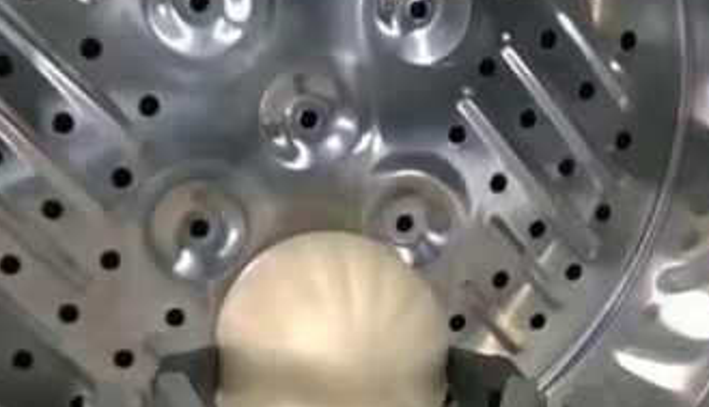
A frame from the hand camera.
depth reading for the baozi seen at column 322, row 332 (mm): 222
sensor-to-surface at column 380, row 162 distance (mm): 252
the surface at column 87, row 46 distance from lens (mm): 229
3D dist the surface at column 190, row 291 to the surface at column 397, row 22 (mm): 119
